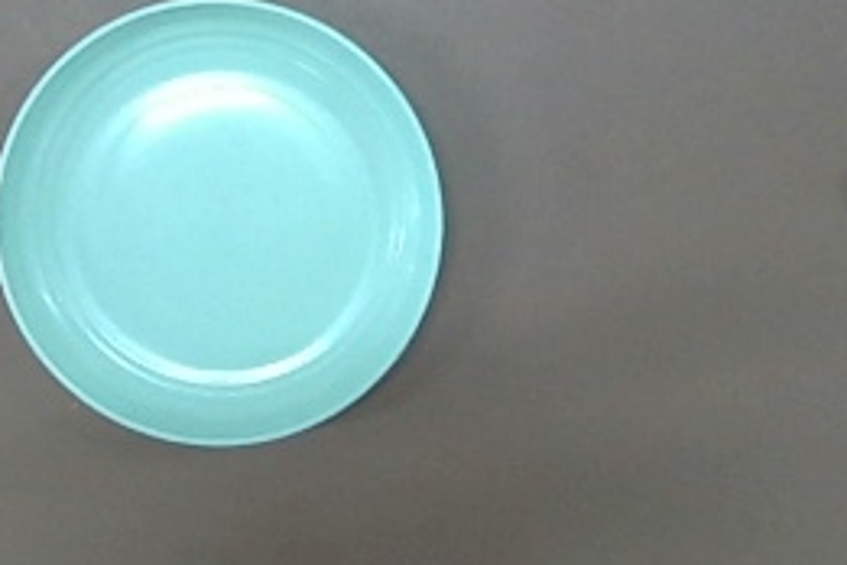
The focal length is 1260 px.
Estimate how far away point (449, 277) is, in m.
0.573
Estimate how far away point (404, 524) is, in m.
0.580
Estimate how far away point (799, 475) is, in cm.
57.3
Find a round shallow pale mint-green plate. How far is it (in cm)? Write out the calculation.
Location: (212, 222)
Edge pixels: (58, 61), (379, 383)
Size in pixels = √((379 - 58)² + (383 - 61)²) = 455 px
True size ≈ 19.9 cm
Distance = focal length · true size / size in pixels = 1260 · 19.9 / 455 = 55.1 cm
